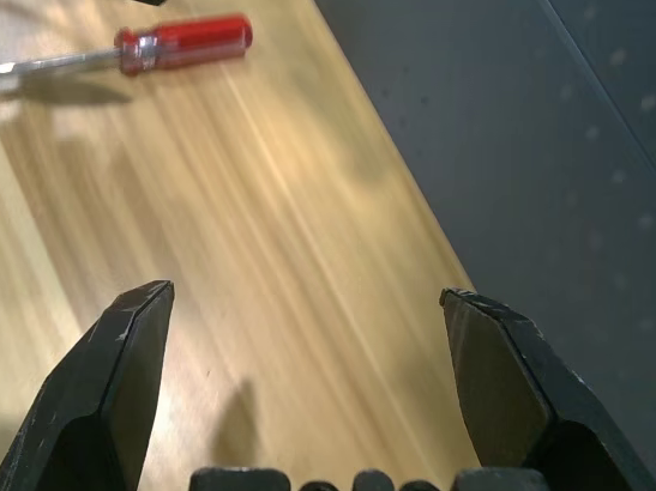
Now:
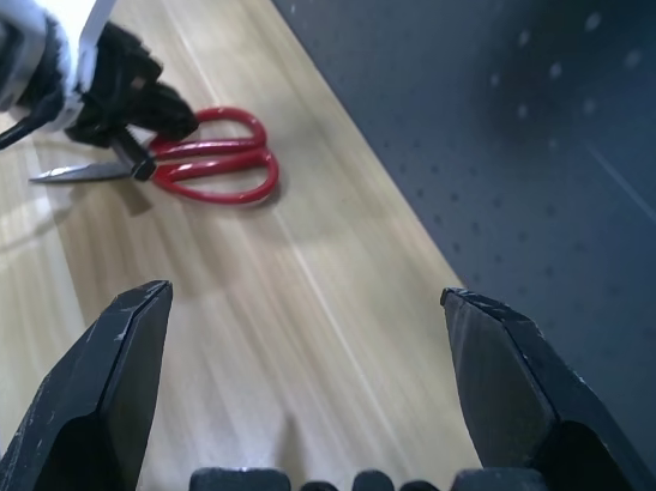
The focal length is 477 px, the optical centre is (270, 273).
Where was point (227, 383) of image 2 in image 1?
[129, 133]
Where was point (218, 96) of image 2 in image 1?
out of view
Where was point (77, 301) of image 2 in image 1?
out of view
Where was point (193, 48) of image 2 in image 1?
out of view
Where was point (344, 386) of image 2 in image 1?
[243, 148]
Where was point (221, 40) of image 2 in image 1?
out of view
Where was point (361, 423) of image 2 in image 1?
[257, 180]
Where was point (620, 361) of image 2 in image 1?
[473, 122]
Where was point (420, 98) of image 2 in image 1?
out of view
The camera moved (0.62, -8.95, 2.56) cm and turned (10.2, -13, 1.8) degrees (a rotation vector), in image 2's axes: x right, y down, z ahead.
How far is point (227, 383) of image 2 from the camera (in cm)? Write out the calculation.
Match in image 1: (129, 133)
Lens distortion: small
With the camera's turn undone = (129, 133) rotated by (-10.2, 13, -1.8) degrees = (241, 228)
Shift in y = 228 - 383 = -155 px
Pixels from centre = 228 - 273 = -45 px
Depth = (focal length · move down - pixels from centre · move ahead) / shift = (477 · (-8.95) - (-45) · 2.56) / (-155) = (-4269.15 - (-115.2)) / (-155) = -4153.95 / (-155) = 26.8 cm
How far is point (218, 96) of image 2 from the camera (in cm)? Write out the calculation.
Match in image 1: out of view, so can't triangulate
Depth by eye ≈ 37.8 cm
